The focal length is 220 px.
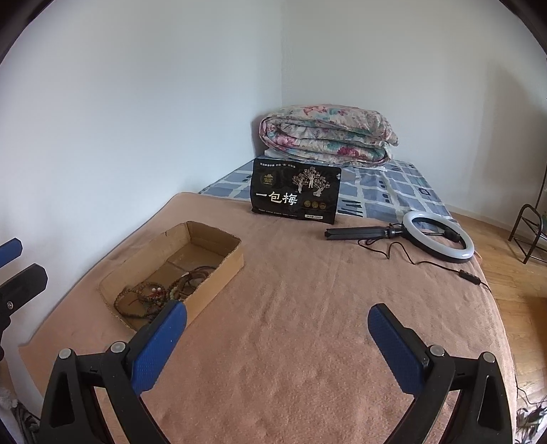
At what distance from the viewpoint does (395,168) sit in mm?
1185

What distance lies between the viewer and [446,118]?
3.552ft

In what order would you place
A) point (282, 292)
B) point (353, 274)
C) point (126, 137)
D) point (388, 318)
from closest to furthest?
point (388, 318) → point (282, 292) → point (353, 274) → point (126, 137)

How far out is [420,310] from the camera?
0.314m

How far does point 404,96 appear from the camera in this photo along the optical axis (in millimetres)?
1147

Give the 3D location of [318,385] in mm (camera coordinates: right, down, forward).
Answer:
(60, 214, 226)

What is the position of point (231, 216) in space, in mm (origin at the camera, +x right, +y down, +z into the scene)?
(-118, -16, 611)

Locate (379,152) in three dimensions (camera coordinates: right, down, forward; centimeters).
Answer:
(55.9, -38.2, 103.3)

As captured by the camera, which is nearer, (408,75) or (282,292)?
(282,292)

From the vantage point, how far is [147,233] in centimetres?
54.3

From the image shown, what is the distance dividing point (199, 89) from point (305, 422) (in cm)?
97.3

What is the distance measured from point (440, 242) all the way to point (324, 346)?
46.0cm

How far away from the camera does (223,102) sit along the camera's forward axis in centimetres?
86.1

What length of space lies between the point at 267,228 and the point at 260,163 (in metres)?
0.177

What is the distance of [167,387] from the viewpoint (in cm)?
21.2

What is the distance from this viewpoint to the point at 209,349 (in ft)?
0.900

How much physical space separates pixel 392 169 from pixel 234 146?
2.994 ft

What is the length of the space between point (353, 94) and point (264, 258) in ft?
4.630

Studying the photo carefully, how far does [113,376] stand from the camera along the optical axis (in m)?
0.045

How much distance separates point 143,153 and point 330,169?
535mm

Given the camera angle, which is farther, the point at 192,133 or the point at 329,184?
the point at 192,133

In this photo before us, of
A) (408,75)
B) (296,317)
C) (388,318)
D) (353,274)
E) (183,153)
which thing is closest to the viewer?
(388,318)

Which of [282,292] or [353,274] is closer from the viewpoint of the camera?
[282,292]
